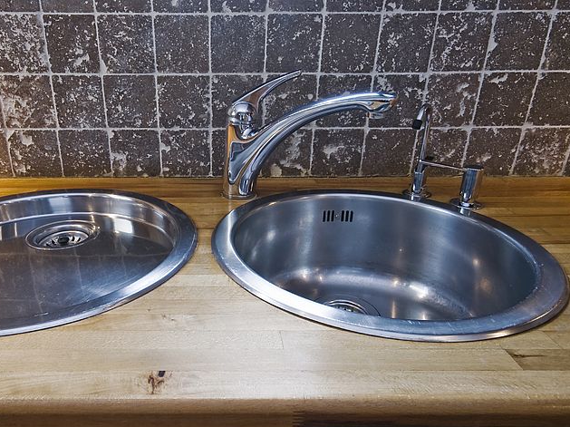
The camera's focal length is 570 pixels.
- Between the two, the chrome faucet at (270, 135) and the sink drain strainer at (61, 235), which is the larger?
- the chrome faucet
